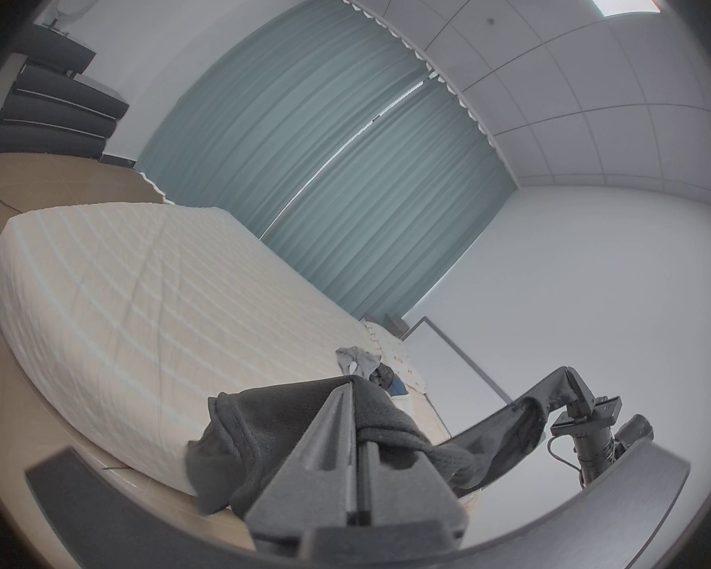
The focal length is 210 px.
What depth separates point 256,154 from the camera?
59.57 inches

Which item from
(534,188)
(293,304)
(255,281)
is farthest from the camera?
(534,188)

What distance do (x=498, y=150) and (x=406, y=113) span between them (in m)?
1.20

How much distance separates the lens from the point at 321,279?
198.8 cm

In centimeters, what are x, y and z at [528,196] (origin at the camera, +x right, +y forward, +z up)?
(198.4, 181.5, 100.7)

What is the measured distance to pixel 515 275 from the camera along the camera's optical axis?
145.8cm

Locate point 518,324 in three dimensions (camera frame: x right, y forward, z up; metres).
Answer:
(1.142, 1.203, -0.281)

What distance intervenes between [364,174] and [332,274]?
98.7 centimetres

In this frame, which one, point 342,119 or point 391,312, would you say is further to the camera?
point 391,312

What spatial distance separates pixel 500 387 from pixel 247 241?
6.099ft

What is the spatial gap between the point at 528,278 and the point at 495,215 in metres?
1.14

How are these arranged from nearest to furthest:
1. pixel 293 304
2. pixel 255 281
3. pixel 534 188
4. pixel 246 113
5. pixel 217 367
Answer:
pixel 217 367 < pixel 255 281 < pixel 293 304 < pixel 246 113 < pixel 534 188

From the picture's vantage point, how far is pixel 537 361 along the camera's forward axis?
94.5 cm

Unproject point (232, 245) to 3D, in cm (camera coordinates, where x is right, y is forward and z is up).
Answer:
(-66.9, 100.8, 21.4)

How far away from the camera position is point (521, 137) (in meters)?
1.46

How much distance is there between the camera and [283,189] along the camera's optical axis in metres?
1.67

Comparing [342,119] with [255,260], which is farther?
[342,119]

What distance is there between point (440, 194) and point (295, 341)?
6.459ft

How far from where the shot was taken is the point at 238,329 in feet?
1.90

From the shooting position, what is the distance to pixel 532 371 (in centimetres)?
93.1

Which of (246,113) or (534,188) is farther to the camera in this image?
(534,188)

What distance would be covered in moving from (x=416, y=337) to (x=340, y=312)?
0.79 metres

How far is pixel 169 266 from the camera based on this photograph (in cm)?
50.3
